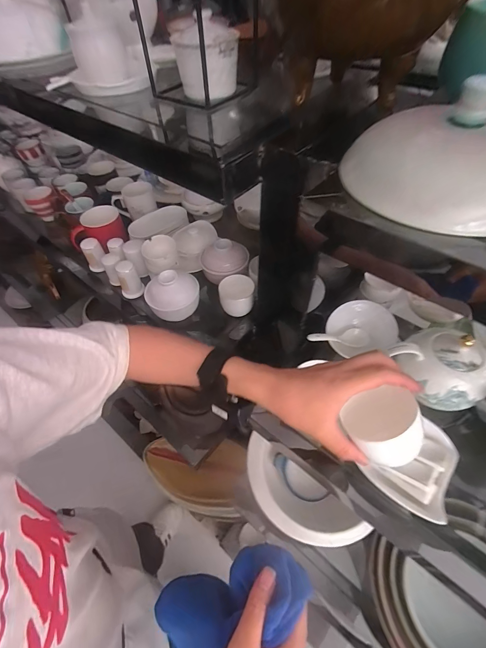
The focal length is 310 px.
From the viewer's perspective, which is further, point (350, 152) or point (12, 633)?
point (350, 152)

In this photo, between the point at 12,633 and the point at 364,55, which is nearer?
the point at 12,633

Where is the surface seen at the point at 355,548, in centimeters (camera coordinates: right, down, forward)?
(31.4, 63.2, 87.0)

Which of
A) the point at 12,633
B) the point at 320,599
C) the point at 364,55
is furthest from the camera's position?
the point at 320,599

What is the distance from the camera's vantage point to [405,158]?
0.971 feet

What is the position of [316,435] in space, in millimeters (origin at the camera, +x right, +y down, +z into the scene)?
(71, 108, 299)

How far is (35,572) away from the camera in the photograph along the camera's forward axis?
211 mm

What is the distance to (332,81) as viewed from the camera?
51.5 cm

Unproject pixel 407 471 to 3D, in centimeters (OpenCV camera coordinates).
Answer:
(22.2, 20.0, 42.0)

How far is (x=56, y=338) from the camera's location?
31.3 centimetres

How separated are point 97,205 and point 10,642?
2.614 feet

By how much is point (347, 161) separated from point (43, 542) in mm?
431

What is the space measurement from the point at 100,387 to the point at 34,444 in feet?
0.312

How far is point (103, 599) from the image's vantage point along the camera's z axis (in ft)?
1.023

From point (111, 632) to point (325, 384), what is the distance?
322mm

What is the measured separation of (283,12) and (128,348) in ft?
1.475

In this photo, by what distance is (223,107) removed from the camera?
46.4 centimetres

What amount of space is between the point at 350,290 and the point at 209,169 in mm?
406

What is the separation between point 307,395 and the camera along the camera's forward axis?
0.303m

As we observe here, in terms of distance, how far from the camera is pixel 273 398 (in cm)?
31.6

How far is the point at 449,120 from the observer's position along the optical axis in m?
0.280

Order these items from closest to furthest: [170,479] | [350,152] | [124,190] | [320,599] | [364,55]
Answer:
[350,152] → [364,55] → [124,190] → [320,599] → [170,479]

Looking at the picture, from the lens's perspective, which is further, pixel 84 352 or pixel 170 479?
pixel 170 479
